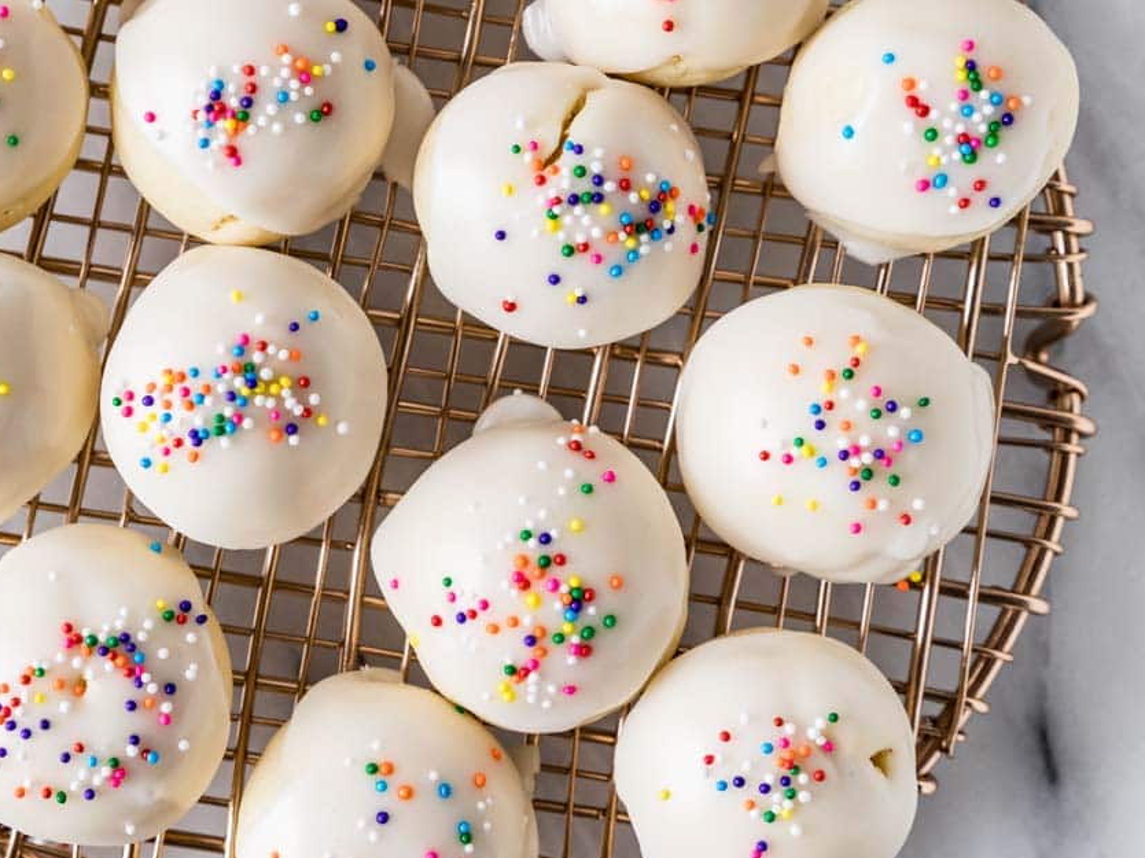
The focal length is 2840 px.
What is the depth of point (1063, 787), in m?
0.525
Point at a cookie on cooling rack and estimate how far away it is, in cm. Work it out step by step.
Location: (536, 570)
Endpoints: (486, 409), (582, 724)
Size in pixels = √((582 - 486)² + (724 - 409)²) = 329 px
Actual size ≈ 5.3 cm
Depth = focal length × actual size / size in pixels = 2840 × 5.3 / 329 = 45.8 cm
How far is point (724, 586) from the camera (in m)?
0.493
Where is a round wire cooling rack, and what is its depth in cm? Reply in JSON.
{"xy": [431, 378], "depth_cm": 51.4}
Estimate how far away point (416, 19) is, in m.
0.501
